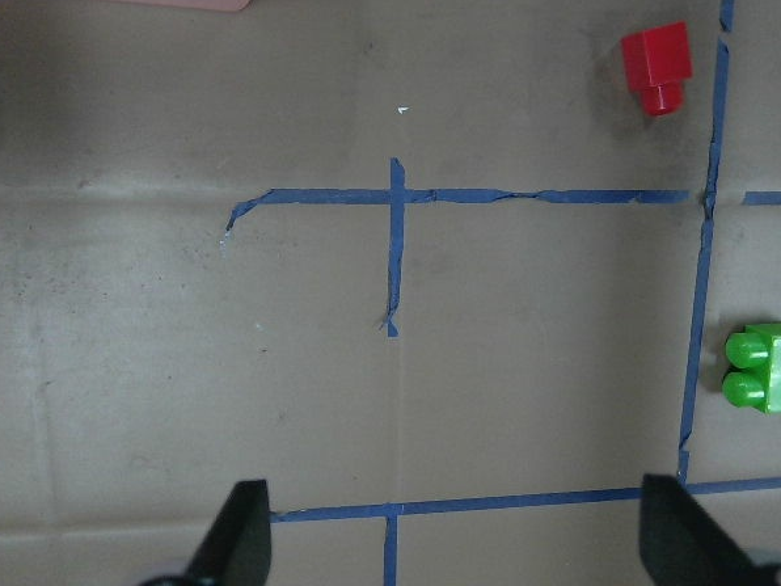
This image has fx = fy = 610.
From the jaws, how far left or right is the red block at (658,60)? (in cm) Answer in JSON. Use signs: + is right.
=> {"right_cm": 15}
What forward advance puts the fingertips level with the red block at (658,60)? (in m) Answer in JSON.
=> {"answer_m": 0.26}
